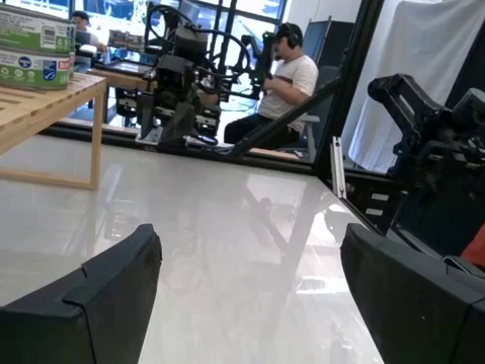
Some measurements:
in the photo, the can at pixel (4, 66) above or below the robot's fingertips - above
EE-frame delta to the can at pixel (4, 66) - left: 23 cm, up: 6 cm and forward: 25 cm
